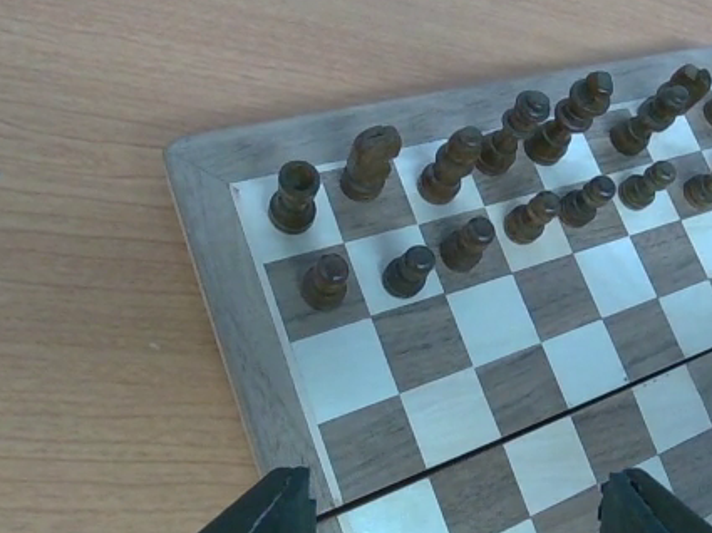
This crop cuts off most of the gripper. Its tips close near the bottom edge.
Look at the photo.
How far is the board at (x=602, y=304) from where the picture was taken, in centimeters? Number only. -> 27.3
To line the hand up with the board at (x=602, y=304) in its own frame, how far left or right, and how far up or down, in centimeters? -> right by 6.0, then down by 5.5
